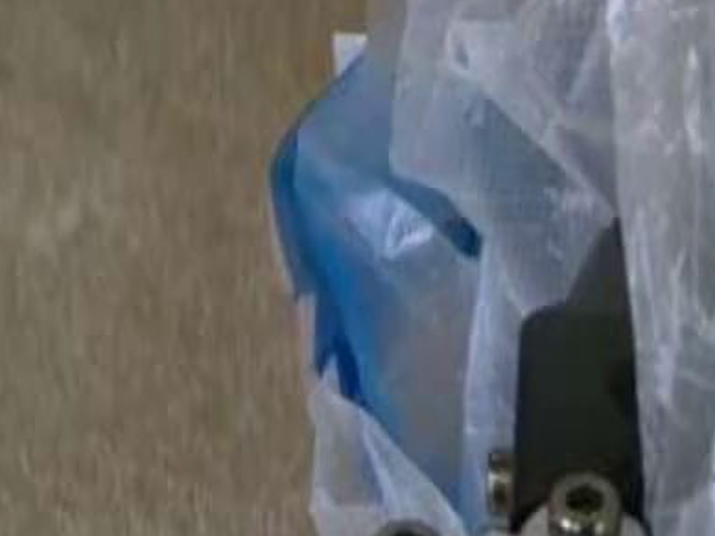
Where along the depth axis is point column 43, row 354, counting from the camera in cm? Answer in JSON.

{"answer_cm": 44.1}

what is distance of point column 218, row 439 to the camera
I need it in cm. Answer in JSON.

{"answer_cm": 42.8}

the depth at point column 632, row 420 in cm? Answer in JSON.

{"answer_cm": 10.2}

